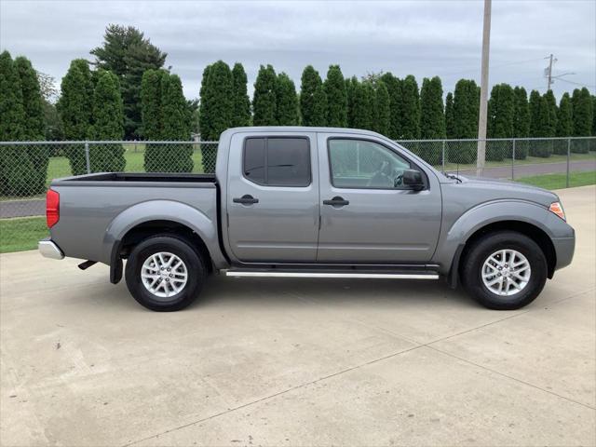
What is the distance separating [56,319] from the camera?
5.02 metres

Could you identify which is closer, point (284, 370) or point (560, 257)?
point (284, 370)

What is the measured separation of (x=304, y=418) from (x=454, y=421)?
0.92m

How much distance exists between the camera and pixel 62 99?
14695 millimetres

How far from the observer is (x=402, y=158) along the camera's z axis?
5262 mm

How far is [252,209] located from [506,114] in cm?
2907

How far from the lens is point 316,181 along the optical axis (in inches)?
203

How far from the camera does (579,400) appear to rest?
3393 mm

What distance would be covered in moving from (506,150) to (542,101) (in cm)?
1017

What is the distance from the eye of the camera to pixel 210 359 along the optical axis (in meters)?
4.07

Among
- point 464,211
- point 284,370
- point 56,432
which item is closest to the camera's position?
point 56,432

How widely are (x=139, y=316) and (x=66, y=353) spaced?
0.97 metres

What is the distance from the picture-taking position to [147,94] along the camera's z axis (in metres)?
15.5

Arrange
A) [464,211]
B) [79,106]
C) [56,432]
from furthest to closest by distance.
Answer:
[79,106] > [464,211] > [56,432]

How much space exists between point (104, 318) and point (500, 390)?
365cm

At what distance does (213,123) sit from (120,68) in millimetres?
54730

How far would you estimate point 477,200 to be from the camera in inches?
202

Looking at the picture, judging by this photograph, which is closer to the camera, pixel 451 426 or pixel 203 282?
pixel 451 426

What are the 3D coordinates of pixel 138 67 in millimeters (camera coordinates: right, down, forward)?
(-19331, -18880, 62250)

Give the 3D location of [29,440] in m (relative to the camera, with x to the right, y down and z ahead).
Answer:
(-1.57, 1.26, 3.00)

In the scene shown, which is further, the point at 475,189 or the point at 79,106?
the point at 79,106

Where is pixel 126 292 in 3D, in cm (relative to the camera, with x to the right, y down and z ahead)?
(-198, 80, 592)

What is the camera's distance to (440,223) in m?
5.11
